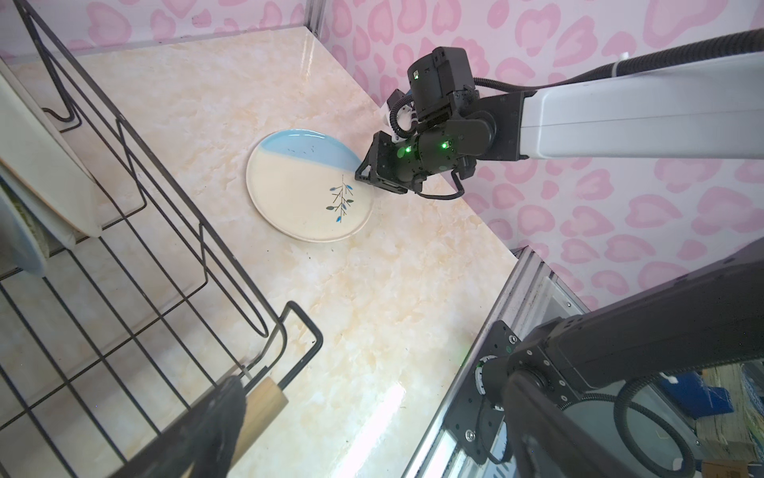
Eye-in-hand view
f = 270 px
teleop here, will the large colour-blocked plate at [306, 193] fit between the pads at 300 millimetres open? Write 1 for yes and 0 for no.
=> 1
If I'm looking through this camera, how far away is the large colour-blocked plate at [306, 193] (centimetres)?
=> 43.6
